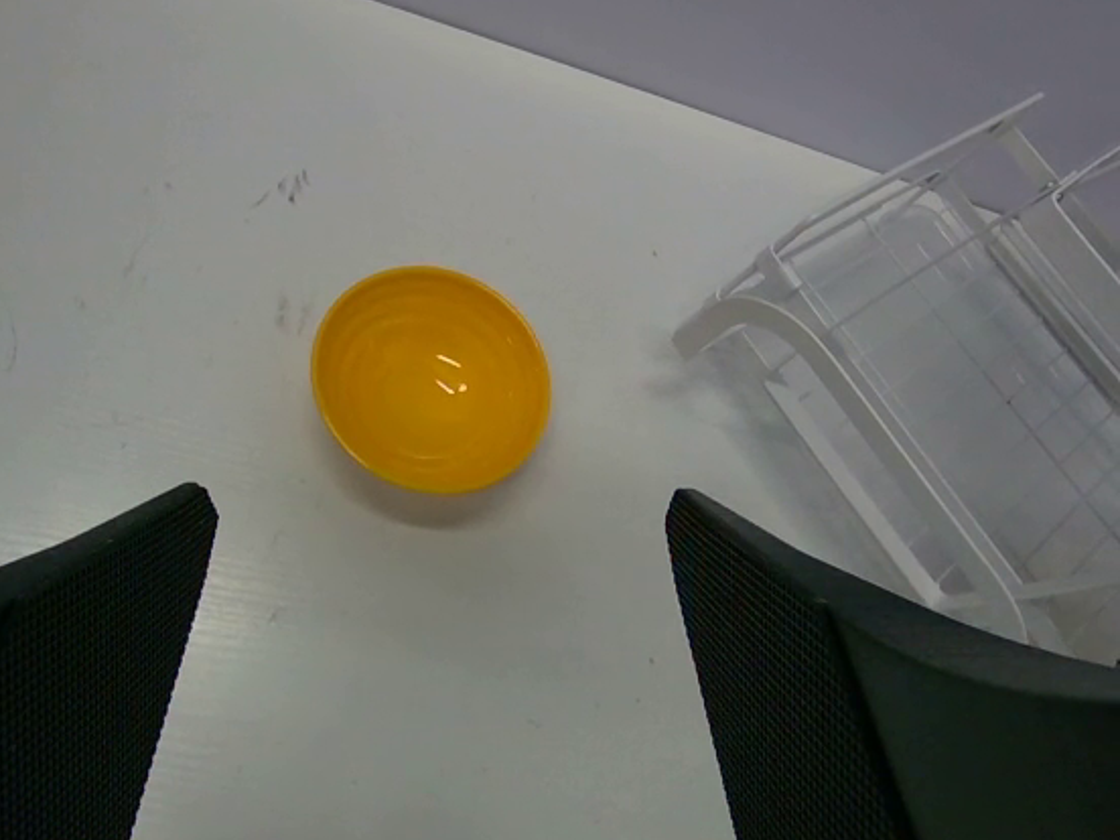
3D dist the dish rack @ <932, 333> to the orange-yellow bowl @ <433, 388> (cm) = 40
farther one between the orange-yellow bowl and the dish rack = dish rack
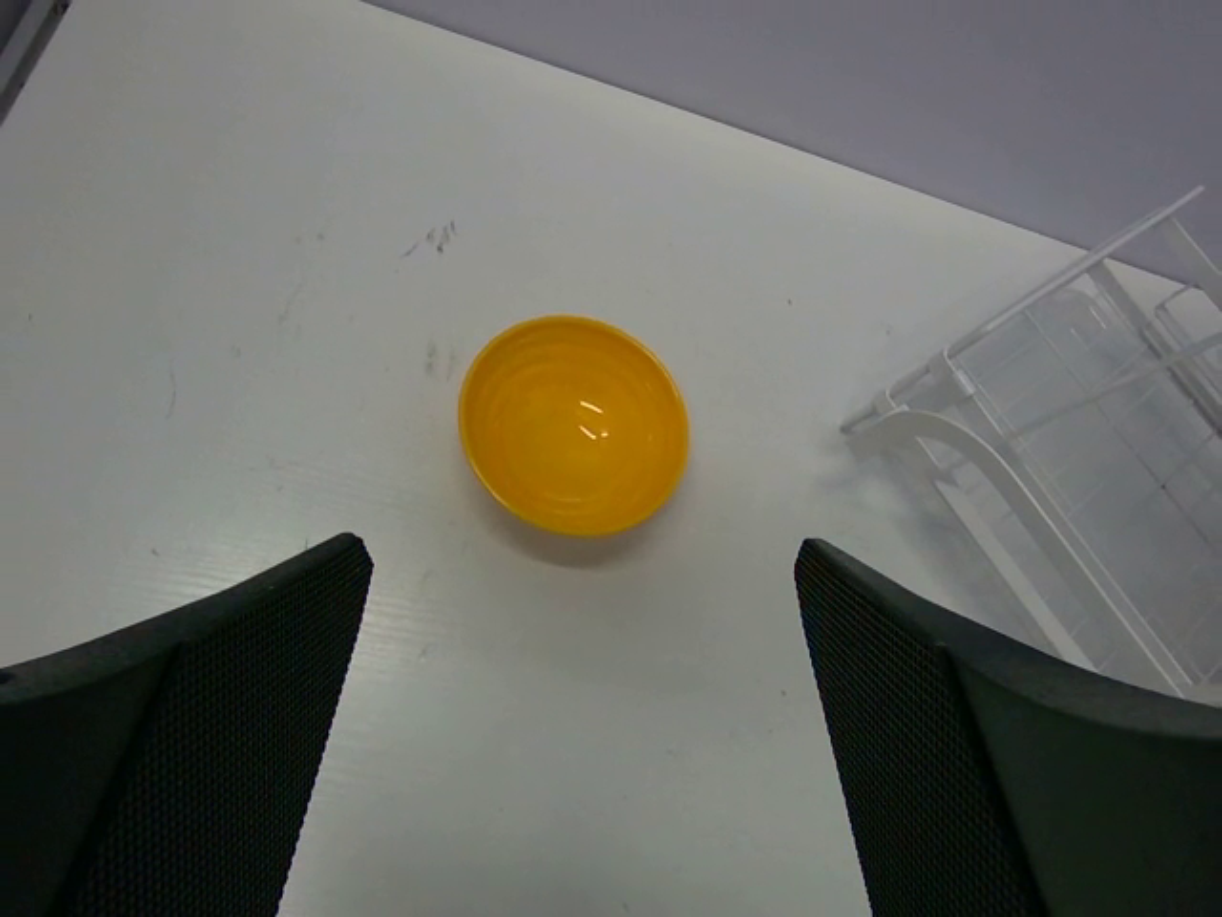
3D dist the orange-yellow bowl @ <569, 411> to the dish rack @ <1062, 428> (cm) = 39
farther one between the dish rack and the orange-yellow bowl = dish rack
